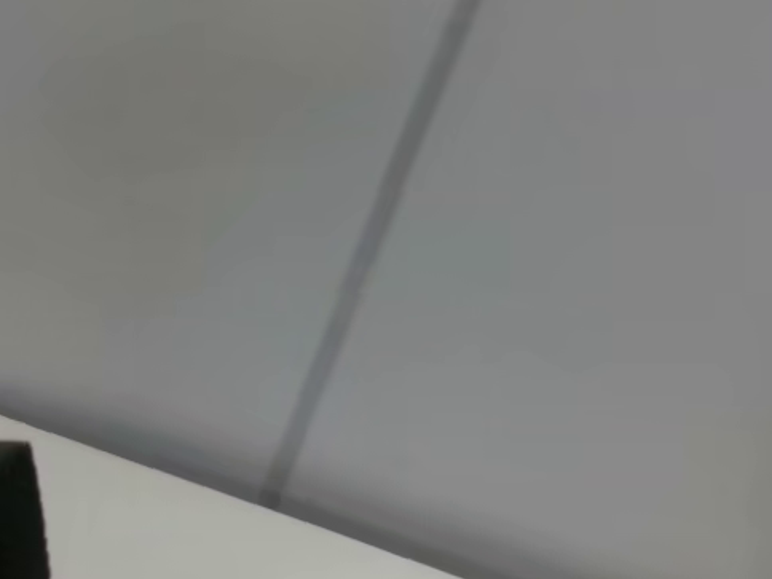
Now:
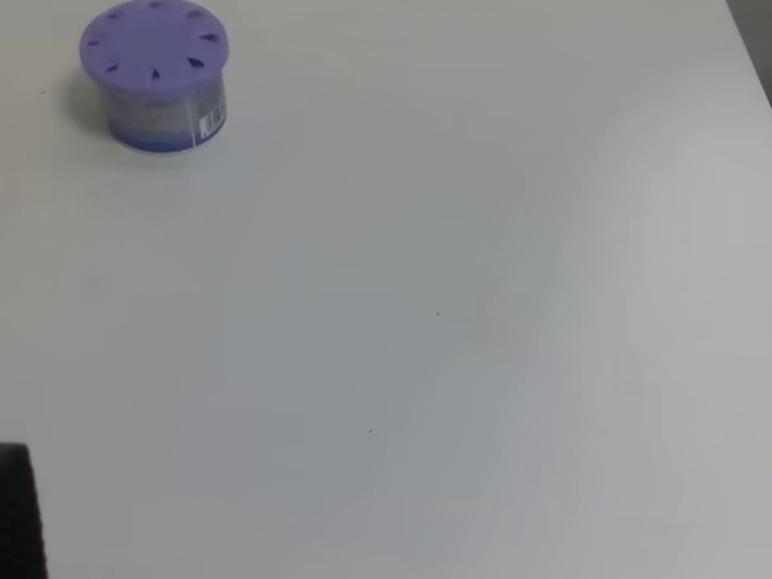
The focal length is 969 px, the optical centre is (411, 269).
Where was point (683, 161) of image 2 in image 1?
out of view
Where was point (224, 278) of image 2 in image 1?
out of view
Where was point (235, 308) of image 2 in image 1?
out of view
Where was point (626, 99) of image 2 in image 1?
out of view
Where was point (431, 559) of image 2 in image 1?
out of view
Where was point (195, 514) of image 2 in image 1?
out of view
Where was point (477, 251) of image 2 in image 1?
out of view
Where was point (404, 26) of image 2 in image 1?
out of view
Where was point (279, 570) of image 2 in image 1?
out of view
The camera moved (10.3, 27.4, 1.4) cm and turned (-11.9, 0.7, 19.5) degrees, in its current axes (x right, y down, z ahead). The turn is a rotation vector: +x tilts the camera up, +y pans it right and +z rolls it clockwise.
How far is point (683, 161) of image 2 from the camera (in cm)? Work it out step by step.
Match in image 1: out of view, so can't triangulate
Depth: about 56.9 cm
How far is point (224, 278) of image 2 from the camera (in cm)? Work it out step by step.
Match in image 1: out of view, so can't triangulate
Depth: about 48.9 cm
